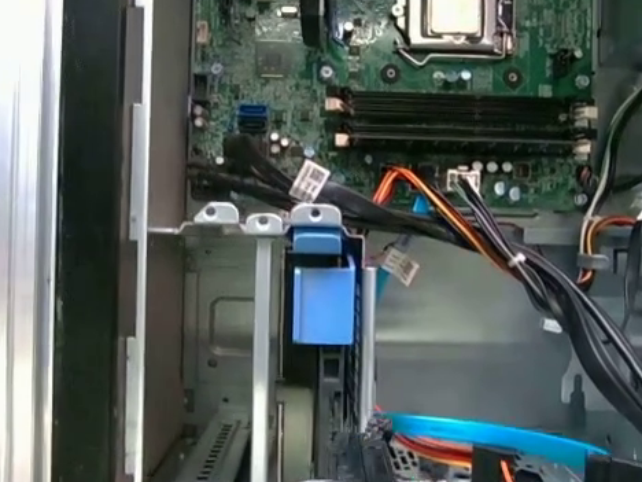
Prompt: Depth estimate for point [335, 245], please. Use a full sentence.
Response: Point [335, 245] has a depth from the camera of 0.184 m.

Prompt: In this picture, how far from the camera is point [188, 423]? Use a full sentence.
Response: The camera sees point [188, 423] at a depth of 0.337 m.

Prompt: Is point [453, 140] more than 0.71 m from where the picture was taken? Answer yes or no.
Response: no

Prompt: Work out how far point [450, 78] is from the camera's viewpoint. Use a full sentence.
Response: The estimated depth of point [450, 78] from the camera is 0.323 m.

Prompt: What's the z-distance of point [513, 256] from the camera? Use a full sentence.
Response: From where the picture was taken, point [513, 256] is about 0.273 m away.

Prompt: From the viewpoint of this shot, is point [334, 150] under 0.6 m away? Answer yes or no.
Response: yes

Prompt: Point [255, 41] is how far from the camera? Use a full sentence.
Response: The picture puts point [255, 41] at a depth of 0.328 m.

